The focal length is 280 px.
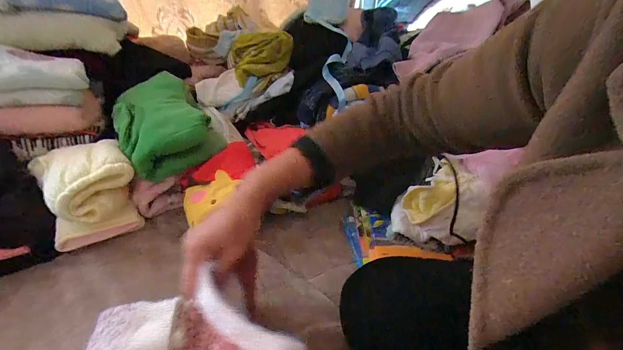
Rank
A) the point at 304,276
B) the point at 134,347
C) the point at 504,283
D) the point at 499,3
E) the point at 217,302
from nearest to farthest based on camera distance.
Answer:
the point at 504,283
the point at 217,302
the point at 134,347
the point at 304,276
the point at 499,3

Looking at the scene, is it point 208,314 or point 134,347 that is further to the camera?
point 134,347

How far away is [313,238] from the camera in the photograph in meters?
0.529

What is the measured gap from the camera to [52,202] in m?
0.418

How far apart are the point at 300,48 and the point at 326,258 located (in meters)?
0.540

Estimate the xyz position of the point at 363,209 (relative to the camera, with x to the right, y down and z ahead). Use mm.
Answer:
(104, 70, 571)

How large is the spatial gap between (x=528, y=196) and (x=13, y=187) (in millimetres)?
715

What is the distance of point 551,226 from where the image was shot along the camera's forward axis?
6.14 inches

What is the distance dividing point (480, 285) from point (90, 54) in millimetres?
864

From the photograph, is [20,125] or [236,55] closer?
[20,125]

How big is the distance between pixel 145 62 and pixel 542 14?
31.28 inches

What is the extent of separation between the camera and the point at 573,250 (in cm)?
14.8

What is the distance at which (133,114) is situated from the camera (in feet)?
1.721

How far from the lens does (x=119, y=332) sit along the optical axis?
1.130 feet

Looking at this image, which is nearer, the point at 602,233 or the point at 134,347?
the point at 602,233

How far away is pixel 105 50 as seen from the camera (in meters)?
0.675

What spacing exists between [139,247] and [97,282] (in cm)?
7.3

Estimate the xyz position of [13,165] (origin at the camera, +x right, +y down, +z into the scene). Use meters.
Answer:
(-0.521, -0.016, 0.496)

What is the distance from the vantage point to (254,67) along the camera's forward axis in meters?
0.647

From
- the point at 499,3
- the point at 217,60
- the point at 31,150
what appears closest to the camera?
the point at 31,150

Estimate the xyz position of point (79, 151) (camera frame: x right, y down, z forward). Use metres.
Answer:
(-0.407, -0.042, 0.500)

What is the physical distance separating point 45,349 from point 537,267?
1.772ft

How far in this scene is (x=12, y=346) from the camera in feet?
1.200
